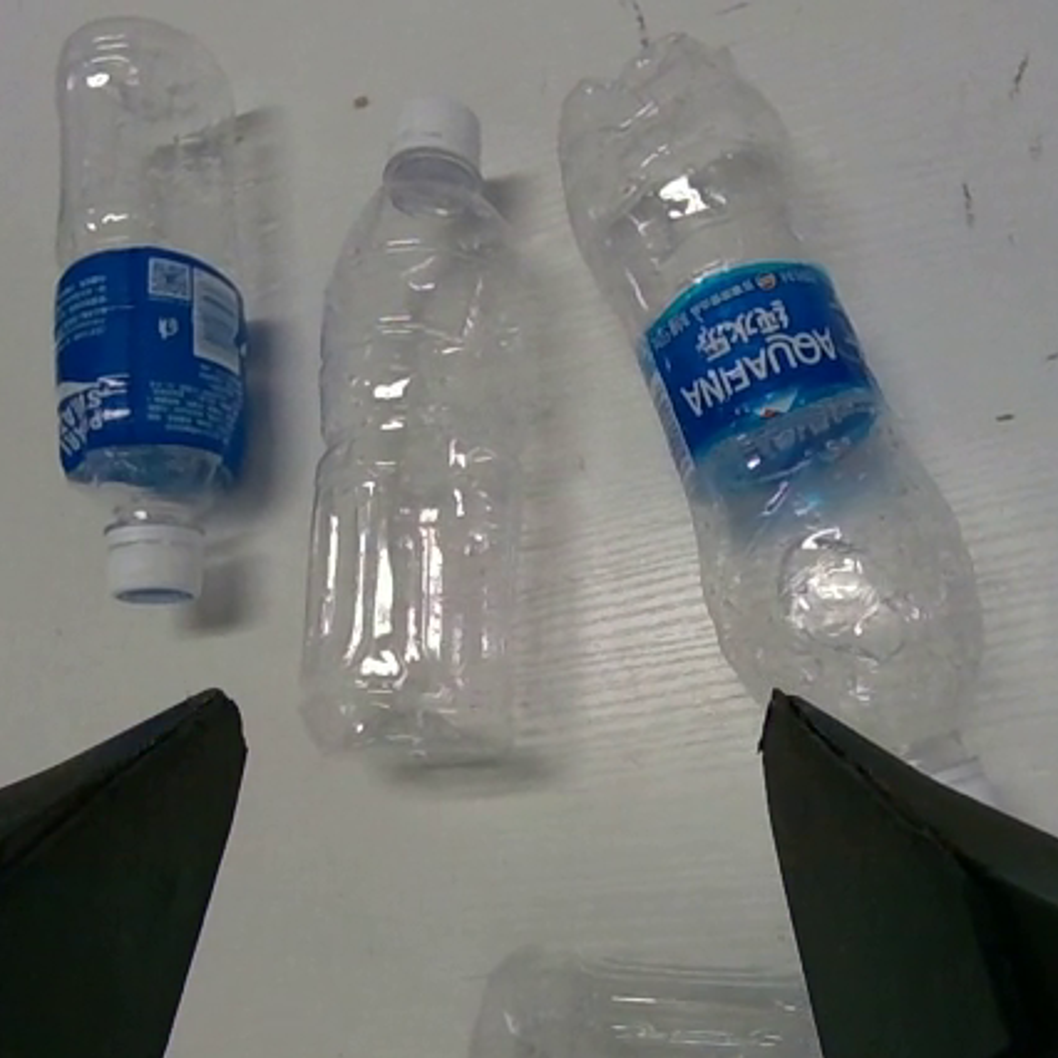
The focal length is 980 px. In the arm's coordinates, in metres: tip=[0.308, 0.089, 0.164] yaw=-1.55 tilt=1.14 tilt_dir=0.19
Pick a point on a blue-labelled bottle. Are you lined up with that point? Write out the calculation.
Blue-labelled bottle: pixel (152, 334)
Spot straight below the gripper: (699, 773)
Error right in the image ≈ -0.163 m
Error up in the image ≈ 0.140 m
Image right, in the arm's axes = (cos(yaw), sin(yaw)) = (cos(-1.55), sin(-1.55)) = (0.021, -1.000)
Image up, in the arm's axes = (-sin(yaw), cos(yaw)) = (1.000, 0.021)
Move = error right * image right + error up * image up = -0.163 * (0.021, -1.000) + 0.140 * (1.000, 0.021) = (0.137, 0.166) m
New position = tip + move = (0.308, 0.089) + (0.137, 0.166) = (0.445, 0.255) m
Length of the move = sqrt(0.137^2 + 0.166^2) = 0.215 m
Lined up (within 0.02 m)? 0.215 >= 0.02, so no
